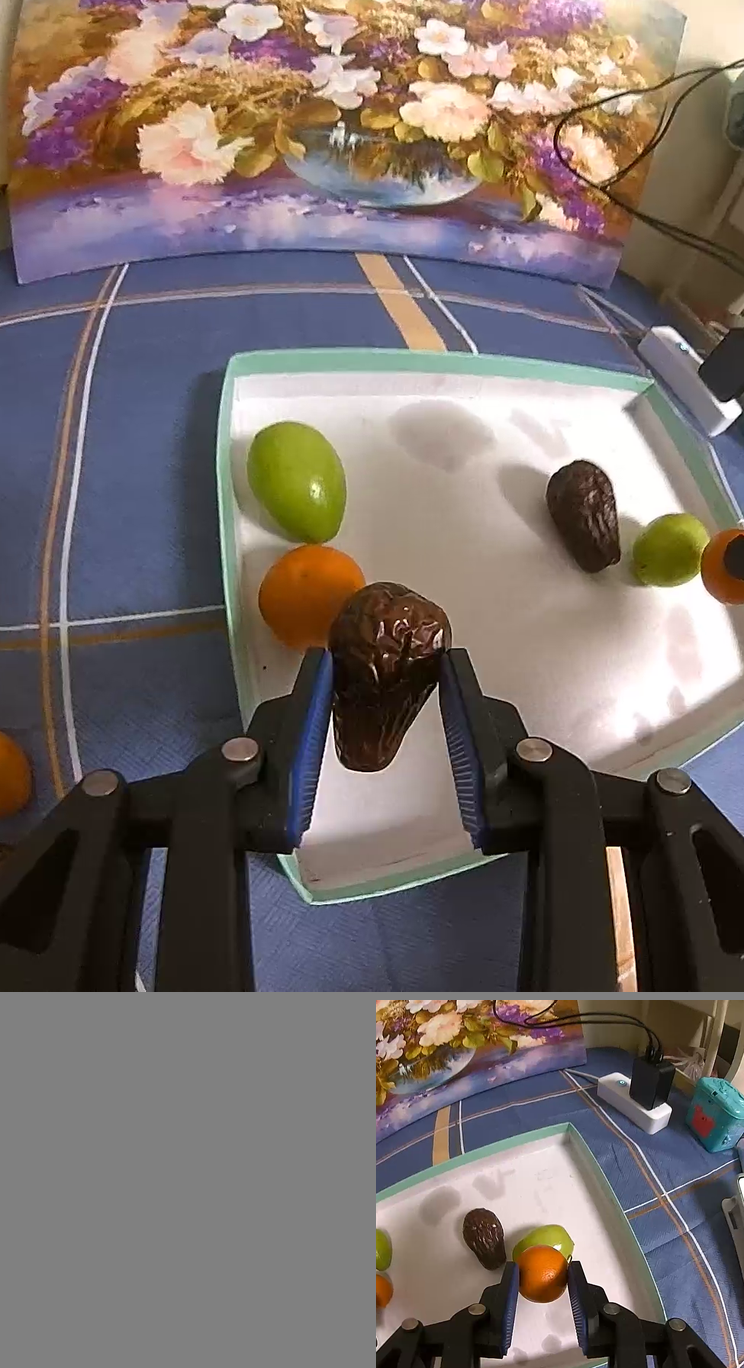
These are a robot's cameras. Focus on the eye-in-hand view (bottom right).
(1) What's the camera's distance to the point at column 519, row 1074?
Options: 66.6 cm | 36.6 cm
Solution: 36.6 cm
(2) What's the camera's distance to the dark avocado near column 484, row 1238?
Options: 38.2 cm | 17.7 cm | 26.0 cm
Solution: 17.7 cm
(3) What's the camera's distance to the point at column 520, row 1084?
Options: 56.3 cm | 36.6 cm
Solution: 36.6 cm
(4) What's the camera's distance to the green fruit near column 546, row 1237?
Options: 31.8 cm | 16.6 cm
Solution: 16.6 cm
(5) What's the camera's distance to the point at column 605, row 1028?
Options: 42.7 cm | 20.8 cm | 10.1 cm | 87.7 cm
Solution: 42.7 cm
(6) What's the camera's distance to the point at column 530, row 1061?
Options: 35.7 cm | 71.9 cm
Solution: 35.7 cm
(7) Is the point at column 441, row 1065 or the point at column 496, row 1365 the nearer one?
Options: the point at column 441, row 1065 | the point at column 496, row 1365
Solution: the point at column 496, row 1365
